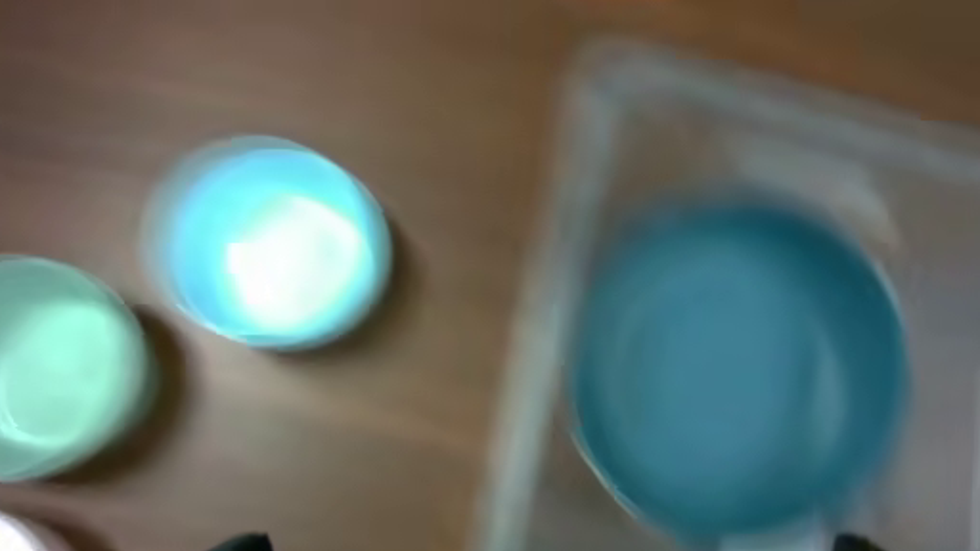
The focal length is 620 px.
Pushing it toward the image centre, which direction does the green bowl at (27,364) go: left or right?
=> Right.
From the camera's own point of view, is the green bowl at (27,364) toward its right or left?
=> Left.
